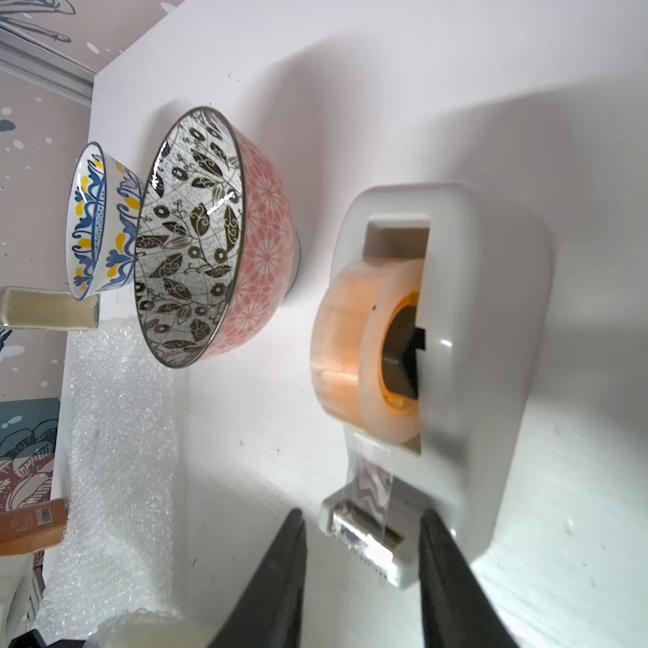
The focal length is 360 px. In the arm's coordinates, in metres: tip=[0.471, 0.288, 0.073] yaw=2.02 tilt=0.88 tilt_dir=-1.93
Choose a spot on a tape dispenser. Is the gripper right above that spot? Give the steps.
Tape dispenser: pixel (479, 337)
Going straight down, the gripper lands at: (419, 500)
Gap right in the picture ≈ 0.027 m
Gap up in the picture ≈ 0.047 m
Picture right, in the arm's axes = (cos(yaw), sin(yaw)) = (cos(2.02), sin(2.02)) = (-0.434, 0.901)
Picture up, in the arm's axes = (-sin(yaw), cos(yaw)) = (-0.901, -0.434)
Move = gap right · picture right + gap up · picture up = 0.027 · (-0.434, 0.901) + 0.047 · (-0.901, -0.434) = (-0.054, 0.004) m
New position = tip + move = (0.471, 0.288) + (-0.054, 0.004) = (0.417, 0.292) m
Distance to move = √((-0.054)² + 0.004²) = 0.054 m
Lined up (within 0.02 m)? 0.054 ≥ 0.02, so no
